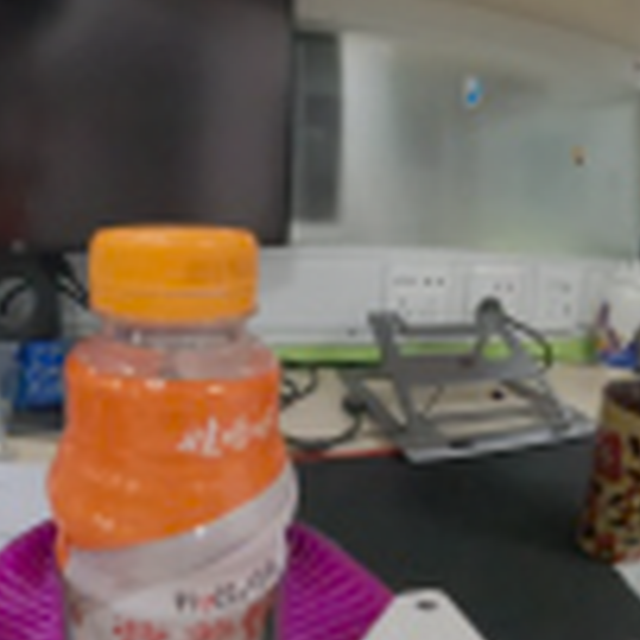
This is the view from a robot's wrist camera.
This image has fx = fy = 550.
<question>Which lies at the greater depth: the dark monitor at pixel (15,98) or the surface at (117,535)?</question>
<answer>The dark monitor at pixel (15,98).</answer>
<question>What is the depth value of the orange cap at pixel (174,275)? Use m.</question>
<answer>0.088 metres.</answer>
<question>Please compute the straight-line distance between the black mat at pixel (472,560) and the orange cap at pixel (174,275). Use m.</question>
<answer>0.308 metres.</answer>
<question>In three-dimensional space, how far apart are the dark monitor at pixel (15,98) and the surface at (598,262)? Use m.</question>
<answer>0.779 metres.</answer>
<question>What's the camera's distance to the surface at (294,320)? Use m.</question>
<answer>0.652 metres.</answer>
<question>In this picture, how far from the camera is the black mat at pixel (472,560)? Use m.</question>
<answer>0.320 metres.</answer>
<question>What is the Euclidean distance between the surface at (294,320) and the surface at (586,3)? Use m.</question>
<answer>0.554 metres.</answer>
